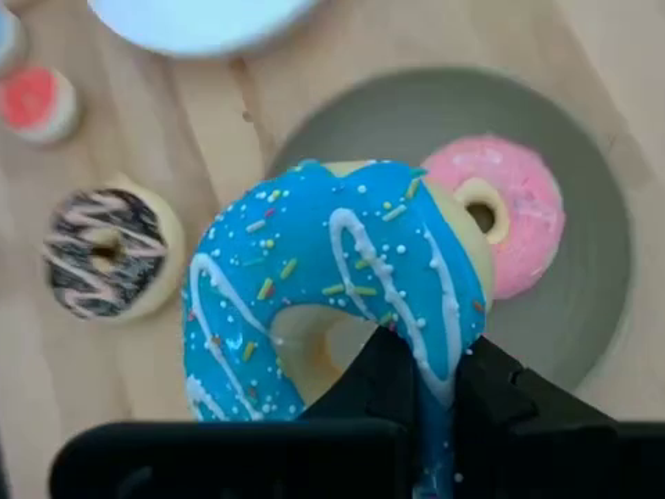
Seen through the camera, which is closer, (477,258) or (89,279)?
(477,258)

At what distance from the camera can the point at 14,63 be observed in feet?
1.090

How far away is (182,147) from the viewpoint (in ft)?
0.965

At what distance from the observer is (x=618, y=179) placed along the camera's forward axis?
0.217 meters

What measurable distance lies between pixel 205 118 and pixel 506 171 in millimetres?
189

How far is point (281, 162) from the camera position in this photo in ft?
0.877

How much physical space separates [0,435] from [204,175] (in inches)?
8.12

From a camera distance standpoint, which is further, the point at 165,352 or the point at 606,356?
the point at 165,352

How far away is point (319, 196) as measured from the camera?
91 mm

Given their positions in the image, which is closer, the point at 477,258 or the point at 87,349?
the point at 477,258

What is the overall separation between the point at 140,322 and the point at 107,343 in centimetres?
2.5

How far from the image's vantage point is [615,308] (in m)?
0.200

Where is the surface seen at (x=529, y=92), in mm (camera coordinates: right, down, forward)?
(104, -83, 226)

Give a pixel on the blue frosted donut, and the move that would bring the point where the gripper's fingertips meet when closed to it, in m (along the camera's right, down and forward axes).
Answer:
[327,300], offset (-0.022, -0.009, -0.017)

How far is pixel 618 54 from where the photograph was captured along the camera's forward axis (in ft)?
0.770

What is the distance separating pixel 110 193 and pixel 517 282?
0.749ft

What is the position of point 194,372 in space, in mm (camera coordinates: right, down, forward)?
(-31, 28, 104)

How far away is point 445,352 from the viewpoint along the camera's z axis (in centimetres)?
7.7
